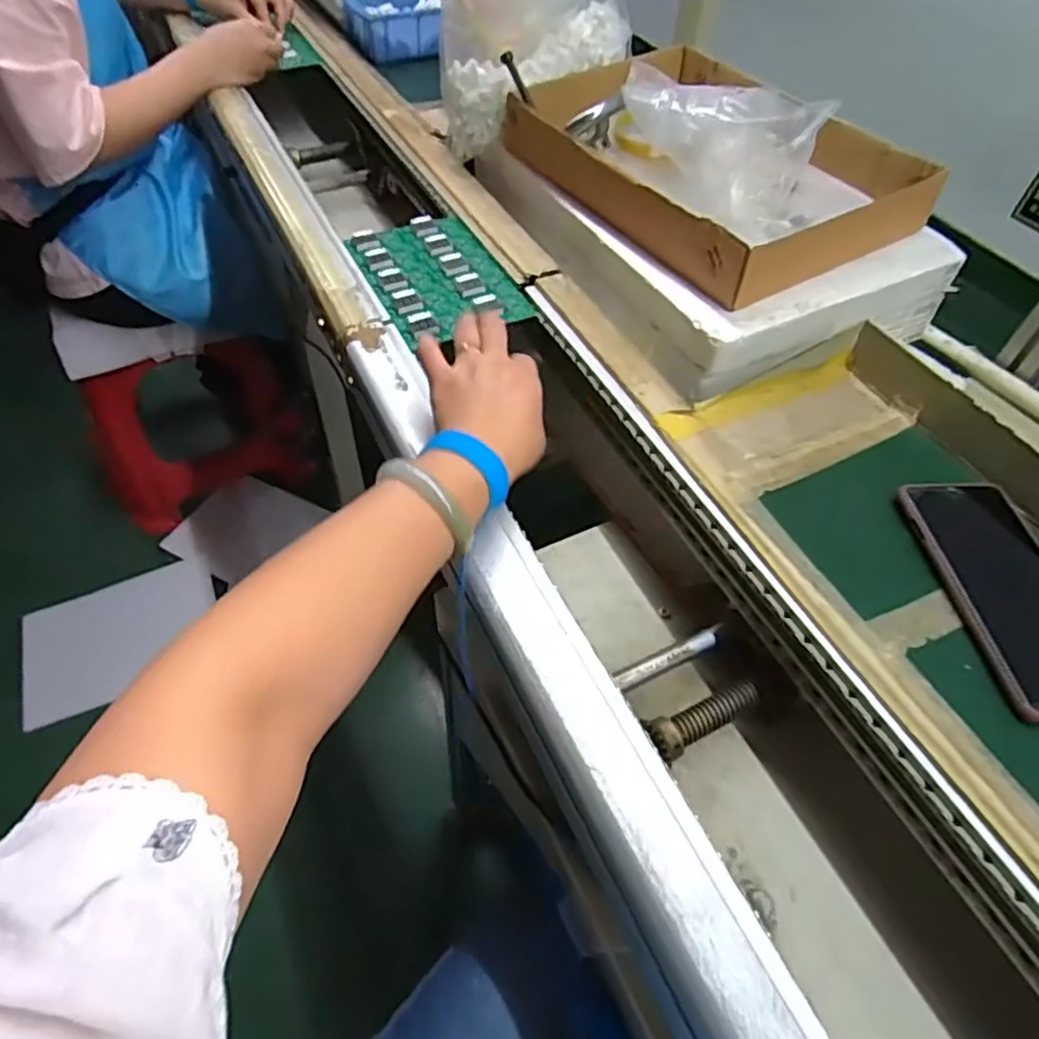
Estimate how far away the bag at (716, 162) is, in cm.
62.5
